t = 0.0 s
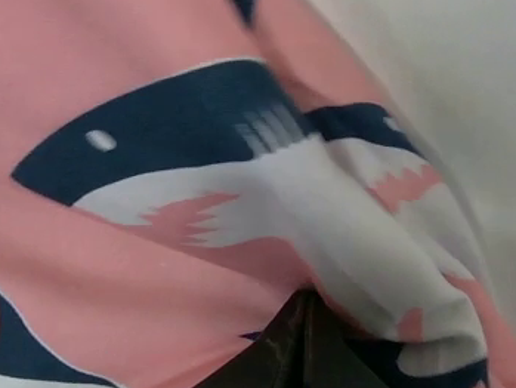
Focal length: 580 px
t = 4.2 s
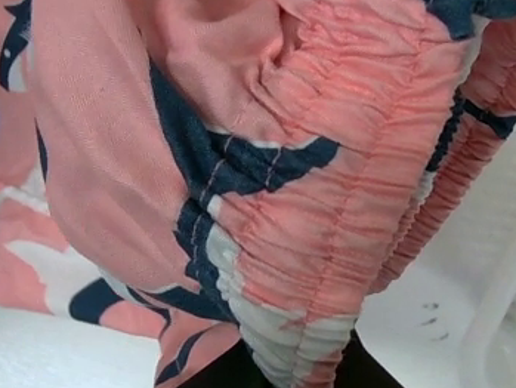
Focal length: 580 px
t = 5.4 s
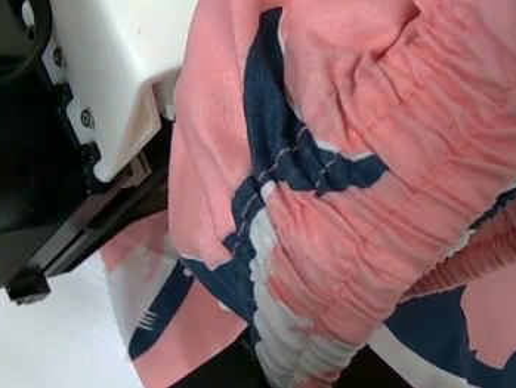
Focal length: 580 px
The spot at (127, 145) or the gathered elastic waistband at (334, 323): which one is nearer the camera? the gathered elastic waistband at (334, 323)
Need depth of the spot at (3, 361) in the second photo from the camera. 41.2 cm
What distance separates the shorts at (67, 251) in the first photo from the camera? 15.0 cm
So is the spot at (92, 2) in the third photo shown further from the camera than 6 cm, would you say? yes
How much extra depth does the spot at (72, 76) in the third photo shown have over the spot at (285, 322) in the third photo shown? 7.5 cm
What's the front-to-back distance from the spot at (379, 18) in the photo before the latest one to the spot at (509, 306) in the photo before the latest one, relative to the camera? 28.4 cm
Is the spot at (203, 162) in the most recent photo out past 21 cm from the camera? no
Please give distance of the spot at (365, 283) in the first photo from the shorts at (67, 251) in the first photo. 7.5 cm
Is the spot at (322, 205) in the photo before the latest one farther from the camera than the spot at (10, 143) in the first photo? no
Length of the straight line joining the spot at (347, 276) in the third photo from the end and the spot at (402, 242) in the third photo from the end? 1.4 cm
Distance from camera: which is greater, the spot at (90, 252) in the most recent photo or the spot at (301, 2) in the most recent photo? the spot at (90, 252) in the most recent photo
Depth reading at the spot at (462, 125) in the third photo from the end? 12.6 cm
